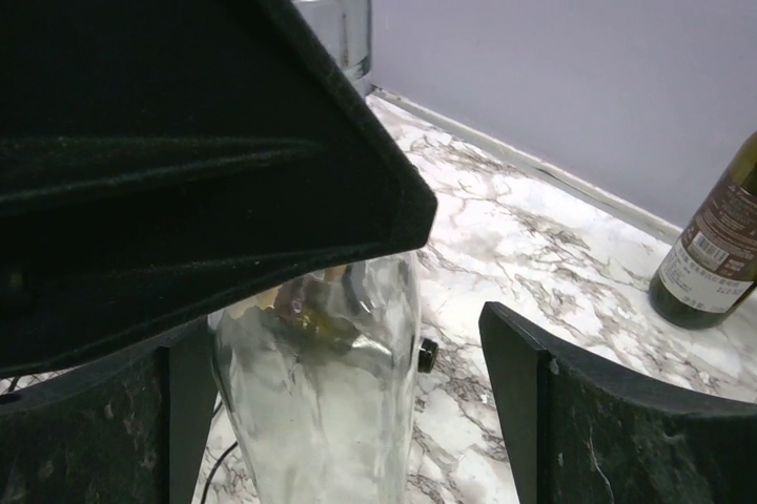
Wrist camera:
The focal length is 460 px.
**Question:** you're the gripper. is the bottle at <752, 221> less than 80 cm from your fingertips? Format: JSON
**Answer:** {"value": true}

